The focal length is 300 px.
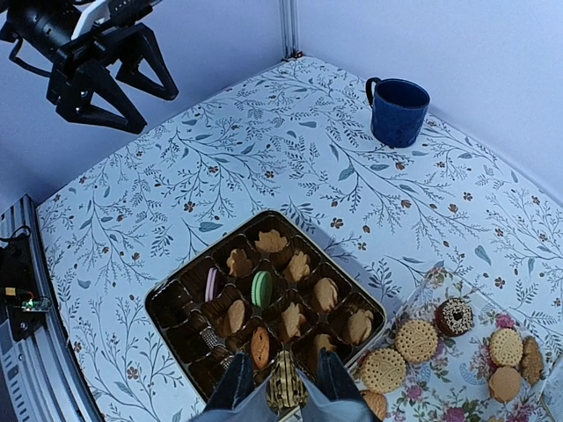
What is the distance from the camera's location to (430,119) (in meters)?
0.51

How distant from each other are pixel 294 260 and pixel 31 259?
0.43 meters

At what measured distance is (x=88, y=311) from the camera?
323 millimetres

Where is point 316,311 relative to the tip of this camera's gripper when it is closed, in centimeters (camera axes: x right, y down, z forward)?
(3.1, 4.7, 18.4)

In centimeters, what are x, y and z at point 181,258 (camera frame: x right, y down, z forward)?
(-12.9, 6.3, 36.6)

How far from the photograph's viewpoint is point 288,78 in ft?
2.02

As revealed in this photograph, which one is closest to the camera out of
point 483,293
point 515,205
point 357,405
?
point 357,405

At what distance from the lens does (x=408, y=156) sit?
1.468 ft

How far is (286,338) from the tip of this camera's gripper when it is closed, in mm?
183

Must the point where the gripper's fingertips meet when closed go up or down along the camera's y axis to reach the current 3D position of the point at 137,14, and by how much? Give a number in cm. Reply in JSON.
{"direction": "up", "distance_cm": 20.4}

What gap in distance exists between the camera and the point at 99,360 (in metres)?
0.28

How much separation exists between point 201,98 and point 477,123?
1.955 ft

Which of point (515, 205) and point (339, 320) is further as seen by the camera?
point (515, 205)

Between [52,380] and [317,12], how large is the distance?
2.758ft

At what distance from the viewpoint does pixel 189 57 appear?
1.868 ft

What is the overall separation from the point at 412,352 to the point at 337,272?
118mm

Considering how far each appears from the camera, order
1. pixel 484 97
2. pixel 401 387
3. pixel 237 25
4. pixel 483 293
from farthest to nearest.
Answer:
pixel 237 25 > pixel 484 97 > pixel 483 293 > pixel 401 387

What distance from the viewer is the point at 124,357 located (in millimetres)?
288

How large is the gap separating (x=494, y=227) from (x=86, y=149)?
2.461 feet

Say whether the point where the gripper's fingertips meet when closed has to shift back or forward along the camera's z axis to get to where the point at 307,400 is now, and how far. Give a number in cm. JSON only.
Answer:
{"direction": "back", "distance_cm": 2.8}

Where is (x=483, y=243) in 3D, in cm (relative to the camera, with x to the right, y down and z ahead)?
(27.5, 4.6, 34.5)

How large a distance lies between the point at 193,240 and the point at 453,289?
0.33 meters

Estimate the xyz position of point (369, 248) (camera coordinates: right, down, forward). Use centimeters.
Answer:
(10.8, 4.8, 35.8)

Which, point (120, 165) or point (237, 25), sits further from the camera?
point (237, 25)

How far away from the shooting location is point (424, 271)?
33.2 centimetres

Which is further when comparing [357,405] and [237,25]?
[237,25]

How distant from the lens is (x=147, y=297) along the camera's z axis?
0.28 metres
